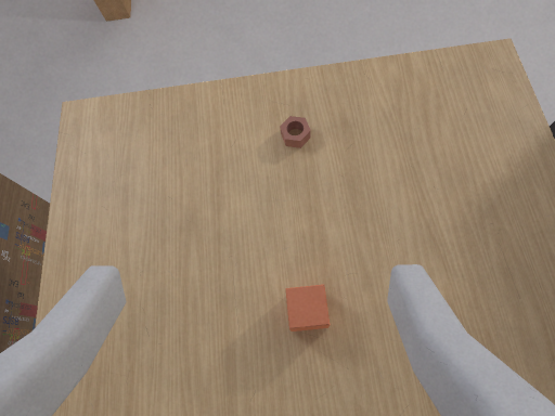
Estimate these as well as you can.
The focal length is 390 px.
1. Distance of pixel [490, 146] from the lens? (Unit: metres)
0.449 metres
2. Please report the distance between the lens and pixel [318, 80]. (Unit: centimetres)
50.3 centimetres
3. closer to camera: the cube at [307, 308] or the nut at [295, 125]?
The cube
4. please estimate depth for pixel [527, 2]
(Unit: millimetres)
1603 millimetres
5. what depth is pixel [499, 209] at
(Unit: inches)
16.6 inches
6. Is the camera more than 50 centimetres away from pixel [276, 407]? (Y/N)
N
